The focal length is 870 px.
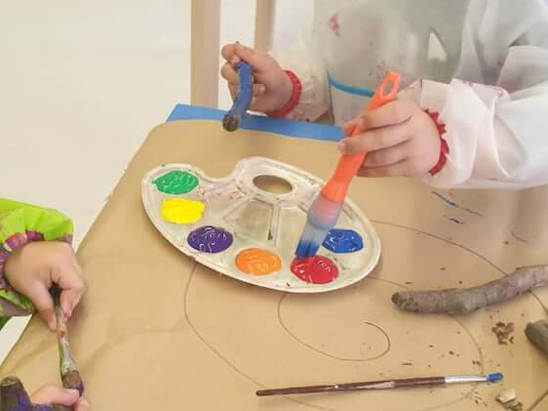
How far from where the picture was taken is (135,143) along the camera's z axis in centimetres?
173

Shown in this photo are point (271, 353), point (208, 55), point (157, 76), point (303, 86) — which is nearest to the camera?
point (271, 353)

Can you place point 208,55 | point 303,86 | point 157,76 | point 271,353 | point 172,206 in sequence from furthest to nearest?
point 157,76
point 208,55
point 303,86
point 172,206
point 271,353

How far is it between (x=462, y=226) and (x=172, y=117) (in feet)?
0.92

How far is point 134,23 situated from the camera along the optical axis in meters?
2.19

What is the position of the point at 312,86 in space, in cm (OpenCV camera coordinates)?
(4, -11, 83)

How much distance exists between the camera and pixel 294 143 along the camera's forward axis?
2.49 feet

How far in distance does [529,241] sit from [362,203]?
13 centimetres

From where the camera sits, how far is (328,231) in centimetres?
63

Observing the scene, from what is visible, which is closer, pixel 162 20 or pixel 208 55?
pixel 208 55

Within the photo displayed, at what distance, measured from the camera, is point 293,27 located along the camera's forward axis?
87.8 inches

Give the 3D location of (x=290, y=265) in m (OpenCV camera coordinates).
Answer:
(0.01, 0.04, 0.63)

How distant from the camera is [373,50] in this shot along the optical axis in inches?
27.8

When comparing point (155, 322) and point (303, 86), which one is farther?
point (303, 86)

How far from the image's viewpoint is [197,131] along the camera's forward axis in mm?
769

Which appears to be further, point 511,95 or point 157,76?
point 157,76

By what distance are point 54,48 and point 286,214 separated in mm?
1532

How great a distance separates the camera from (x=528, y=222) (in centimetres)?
69

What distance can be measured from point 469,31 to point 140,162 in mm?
288

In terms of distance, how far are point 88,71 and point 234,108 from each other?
1299mm

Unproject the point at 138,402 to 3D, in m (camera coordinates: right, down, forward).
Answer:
(-0.08, 0.12, 0.52)

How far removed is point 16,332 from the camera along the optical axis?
133 cm

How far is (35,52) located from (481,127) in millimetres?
1649
